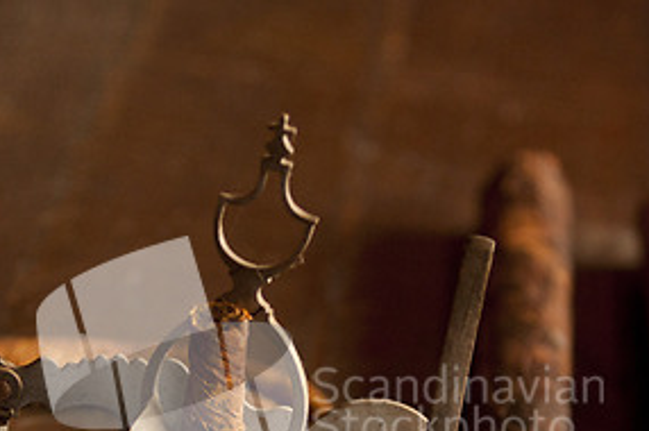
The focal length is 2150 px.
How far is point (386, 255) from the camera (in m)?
0.862
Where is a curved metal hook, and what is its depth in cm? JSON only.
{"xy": [239, 264], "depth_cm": 57.6}
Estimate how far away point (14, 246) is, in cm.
81.5
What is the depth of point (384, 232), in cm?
87.7
